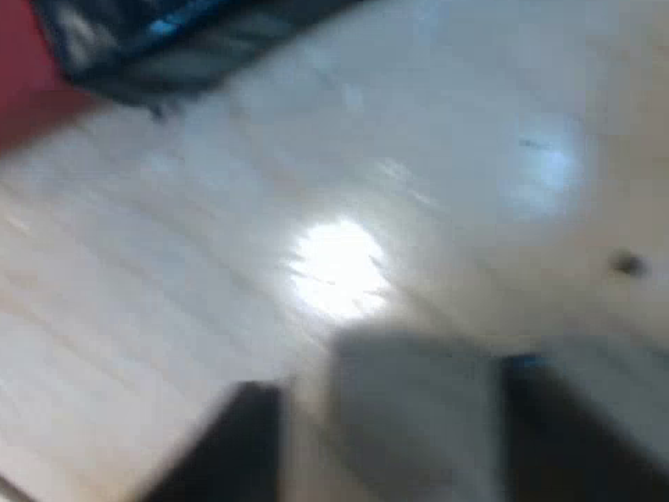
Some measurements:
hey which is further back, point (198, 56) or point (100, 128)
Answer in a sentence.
Point (100, 128) is further.
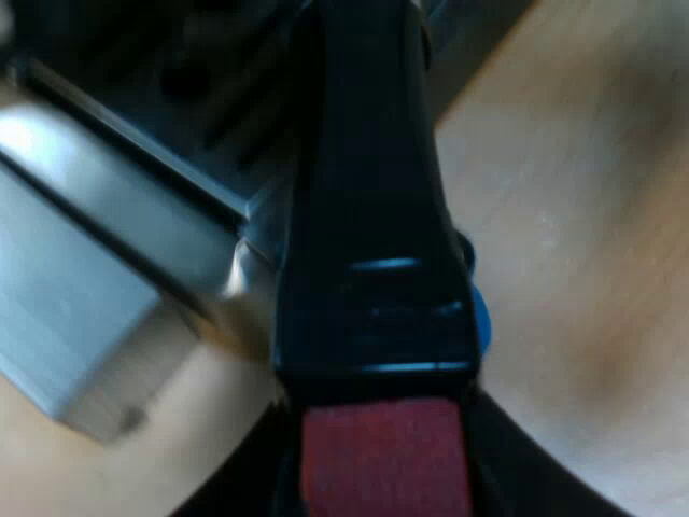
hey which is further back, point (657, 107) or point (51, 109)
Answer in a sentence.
Point (657, 107) is further.
